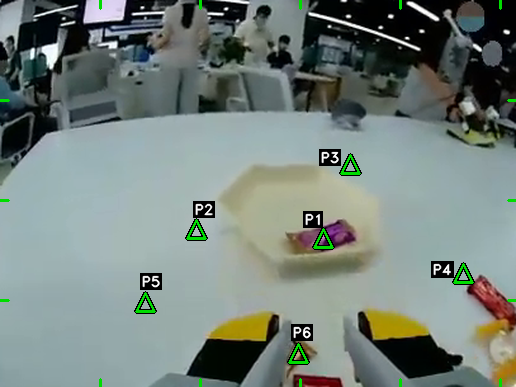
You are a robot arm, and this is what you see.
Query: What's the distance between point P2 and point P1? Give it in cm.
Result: approx. 16 centimetres
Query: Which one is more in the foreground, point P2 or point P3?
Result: point P2
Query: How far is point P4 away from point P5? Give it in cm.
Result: approx. 37 centimetres
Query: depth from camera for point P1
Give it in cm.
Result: approx. 29 centimetres
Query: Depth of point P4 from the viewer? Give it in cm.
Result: approx. 26 centimetres
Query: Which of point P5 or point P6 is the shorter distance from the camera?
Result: point P6
